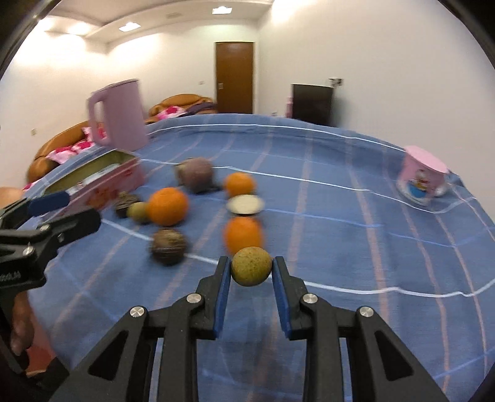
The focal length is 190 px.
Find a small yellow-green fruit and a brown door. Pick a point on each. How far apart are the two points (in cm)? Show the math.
Small yellow-green fruit: pixel (251, 266), depth ≈ 10.6 cm
Brown door: pixel (234, 77), depth ≈ 349.6 cm
Gap across the image ≈ 310.7 cm
Depth gap = 349.6 − 10.6 = 339.0 cm
Straight-line distance = √(gap across the image² + depth gap²) = √(310.7² + 339.0²) = 459.8 cm
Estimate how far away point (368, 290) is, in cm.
13.2
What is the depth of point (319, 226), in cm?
20.2
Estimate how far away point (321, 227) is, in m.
0.201
